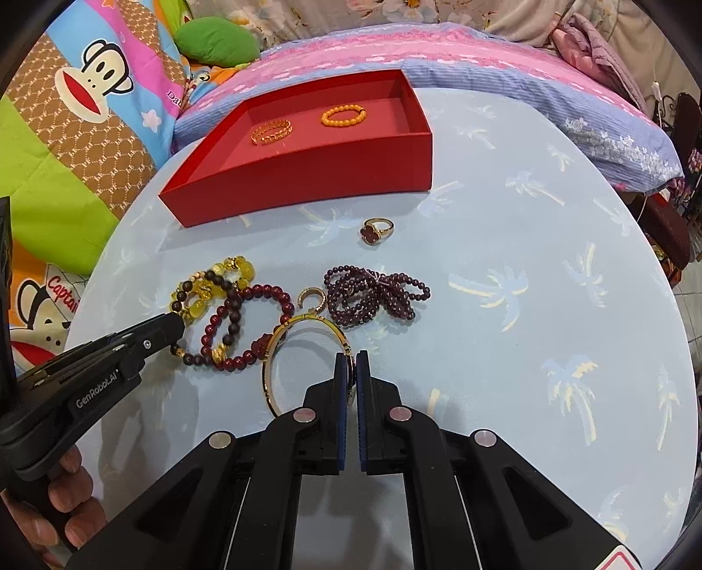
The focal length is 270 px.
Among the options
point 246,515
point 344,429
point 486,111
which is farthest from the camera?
point 486,111

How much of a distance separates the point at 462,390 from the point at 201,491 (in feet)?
0.392

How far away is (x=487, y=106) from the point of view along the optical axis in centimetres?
27.3

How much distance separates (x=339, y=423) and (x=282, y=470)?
1.03 inches

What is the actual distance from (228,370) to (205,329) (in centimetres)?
4.0

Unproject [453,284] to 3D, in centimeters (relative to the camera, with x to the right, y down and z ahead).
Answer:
(6.0, -0.6, 15.3)

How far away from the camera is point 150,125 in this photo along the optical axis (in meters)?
0.345

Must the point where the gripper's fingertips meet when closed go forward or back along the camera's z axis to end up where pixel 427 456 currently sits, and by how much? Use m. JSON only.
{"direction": "back", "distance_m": 0.070}

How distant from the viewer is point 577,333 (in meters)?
0.120

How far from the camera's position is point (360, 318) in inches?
5.91

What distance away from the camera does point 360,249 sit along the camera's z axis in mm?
178

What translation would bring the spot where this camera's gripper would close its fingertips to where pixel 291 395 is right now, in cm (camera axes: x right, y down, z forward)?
(-3.4, 1.7, 0.8)

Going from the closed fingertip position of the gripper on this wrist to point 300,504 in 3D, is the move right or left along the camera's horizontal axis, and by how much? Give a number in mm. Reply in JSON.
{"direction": "left", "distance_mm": 27}

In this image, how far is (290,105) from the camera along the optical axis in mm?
327

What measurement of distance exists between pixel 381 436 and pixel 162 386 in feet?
0.546

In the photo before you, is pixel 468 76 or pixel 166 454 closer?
pixel 166 454

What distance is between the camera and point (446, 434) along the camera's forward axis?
7.3 centimetres

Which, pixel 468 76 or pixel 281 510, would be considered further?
pixel 468 76

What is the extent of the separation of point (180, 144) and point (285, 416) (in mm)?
640

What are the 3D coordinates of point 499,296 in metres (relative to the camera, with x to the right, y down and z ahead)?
(0.086, 0.001, 0.143)

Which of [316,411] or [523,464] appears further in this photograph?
[316,411]

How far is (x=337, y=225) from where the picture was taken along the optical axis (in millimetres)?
193

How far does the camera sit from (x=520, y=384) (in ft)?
0.381

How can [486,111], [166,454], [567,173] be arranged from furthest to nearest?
[486,111] > [567,173] > [166,454]

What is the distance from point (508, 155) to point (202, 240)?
0.989 feet

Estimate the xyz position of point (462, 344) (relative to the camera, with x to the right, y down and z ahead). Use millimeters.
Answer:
(58, 26, 134)

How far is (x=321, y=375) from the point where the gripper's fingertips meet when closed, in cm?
2.2
